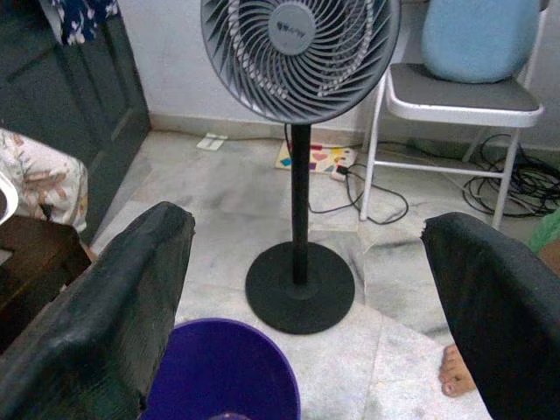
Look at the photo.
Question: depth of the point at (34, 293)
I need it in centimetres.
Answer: around 49.7 centimetres

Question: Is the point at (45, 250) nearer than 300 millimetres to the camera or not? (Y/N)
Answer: N

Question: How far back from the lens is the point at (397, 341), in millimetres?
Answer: around 840 millimetres

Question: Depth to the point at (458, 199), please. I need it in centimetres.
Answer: around 117.4 centimetres

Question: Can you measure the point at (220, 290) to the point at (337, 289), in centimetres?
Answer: around 31.0 centimetres

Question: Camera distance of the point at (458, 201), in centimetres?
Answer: around 116.7 centimetres

